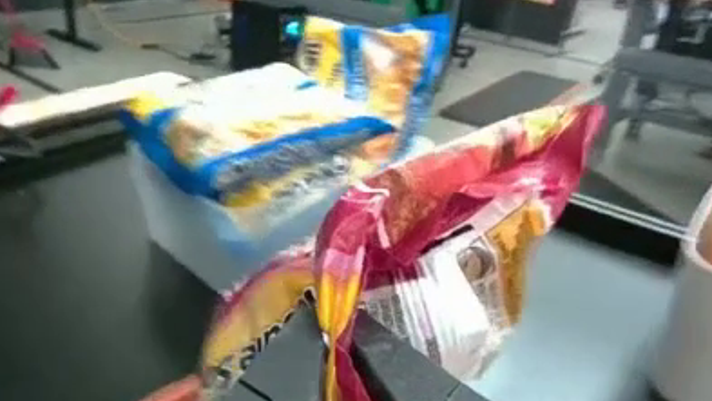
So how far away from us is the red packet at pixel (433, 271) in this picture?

~11.8 cm

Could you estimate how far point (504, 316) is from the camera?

~13.0 cm

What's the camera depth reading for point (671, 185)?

~281.8 cm

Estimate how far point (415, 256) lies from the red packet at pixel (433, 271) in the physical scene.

~0.5 cm

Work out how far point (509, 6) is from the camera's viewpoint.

~489.6 cm

